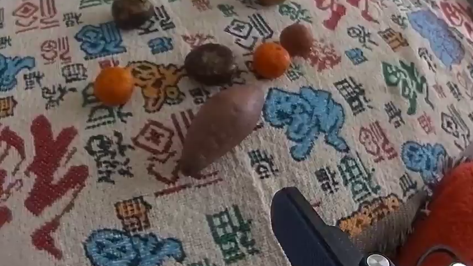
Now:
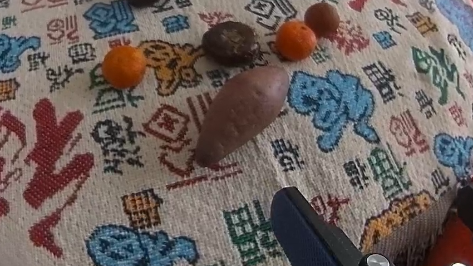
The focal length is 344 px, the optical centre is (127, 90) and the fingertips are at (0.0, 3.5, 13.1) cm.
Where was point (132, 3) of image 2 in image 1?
[119, 25]
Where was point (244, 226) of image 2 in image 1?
[225, 228]
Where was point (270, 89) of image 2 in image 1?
[246, 106]
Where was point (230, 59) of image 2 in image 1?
[210, 79]
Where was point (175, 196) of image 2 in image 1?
[162, 202]
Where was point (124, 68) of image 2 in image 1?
[114, 87]
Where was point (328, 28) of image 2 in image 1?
[301, 47]
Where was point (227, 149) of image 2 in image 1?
[209, 159]
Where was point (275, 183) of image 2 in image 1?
[252, 189]
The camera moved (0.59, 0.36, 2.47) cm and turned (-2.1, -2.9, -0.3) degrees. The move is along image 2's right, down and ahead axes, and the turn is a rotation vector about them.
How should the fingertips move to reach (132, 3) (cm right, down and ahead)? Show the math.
Match in image 1: (119, 25)
Lens distortion: small
Without the rotation = (119, 25) rotated by (2.1, 2.9, 0.3) degrees = (137, 12)
Parallax in y = 12 − 3 = 9 px, too small to triangulate
Estimated depth ≈ 30.5 cm
Right of the camera ≈ 0.4 cm
Down from the camera ≈ -7.9 cm
From the fingertips = (right, down, depth) − fingertips = (0.4, -7.9, 30.5) − (0.0, 3.5, 13.1) = (0.4, -11.4, 17.4) cm
Between the fingers? no
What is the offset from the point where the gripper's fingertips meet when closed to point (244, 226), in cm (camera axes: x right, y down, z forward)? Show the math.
Match in image 1: (225, 228)
Lens distortion: large, but it has little effect on this depth
Without the rotation = (225, 228) rotated by (2.1, 2.9, 0.3) degrees = (242, 216)
Parallax in y = 216 − 226 = -10 px
Pixels from centre = 216 − 90 = 126 px
Depth = (focal length × move down − pixels from centre × move ahead) ÷ parallax = (344 × 0.36 − 126 × 2.47) ÷ (-10) = (123.84 − 311.22) ÷ (-10) = -187.38 ÷ (-10) = 18.7 cm
Right of the camera ≈ 7.0 cm
Down from the camera ≈ 8.2 cm
From the fingertips = (right, down, depth) − fingertips = (7.0, 8.2, 18.7) − (0.0, 3.5, 13.1) = (7.0, 4.7, 5.6) cm
Between the fingers? no
